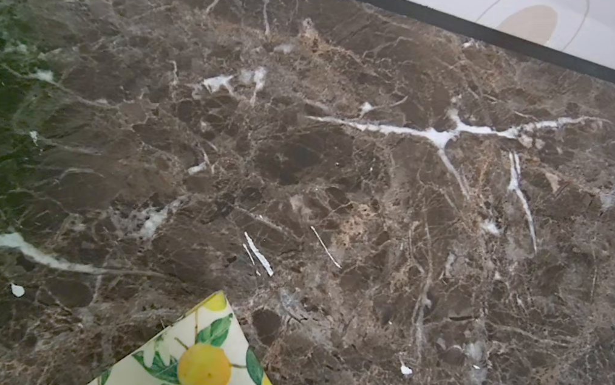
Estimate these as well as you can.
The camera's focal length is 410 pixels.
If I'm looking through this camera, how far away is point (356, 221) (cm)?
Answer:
25.8 cm.
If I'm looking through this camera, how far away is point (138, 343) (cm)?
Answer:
18.2 cm.
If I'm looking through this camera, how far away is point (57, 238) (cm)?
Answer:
17.9 cm.
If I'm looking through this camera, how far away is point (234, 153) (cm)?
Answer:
23.6 cm.
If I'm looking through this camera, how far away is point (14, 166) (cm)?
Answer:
17.9 cm.
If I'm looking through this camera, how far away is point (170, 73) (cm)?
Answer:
23.3 cm.
